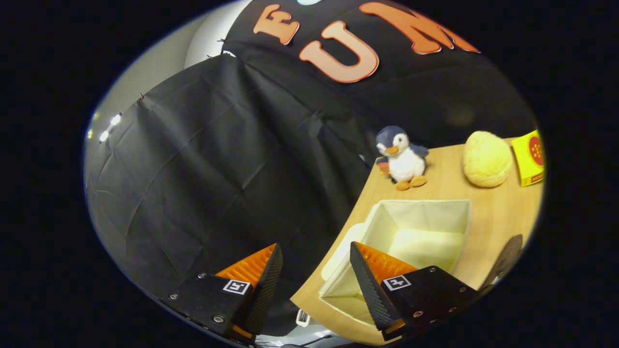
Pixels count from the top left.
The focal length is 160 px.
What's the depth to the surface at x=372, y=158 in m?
0.946 m
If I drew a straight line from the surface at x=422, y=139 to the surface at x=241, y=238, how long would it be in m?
0.984 m
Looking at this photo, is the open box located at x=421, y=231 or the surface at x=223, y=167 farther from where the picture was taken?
the surface at x=223, y=167
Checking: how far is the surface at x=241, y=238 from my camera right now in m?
0.627 m
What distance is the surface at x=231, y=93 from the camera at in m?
0.702 m
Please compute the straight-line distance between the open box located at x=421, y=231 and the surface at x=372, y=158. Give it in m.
0.715 m
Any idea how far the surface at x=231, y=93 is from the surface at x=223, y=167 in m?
0.526 m
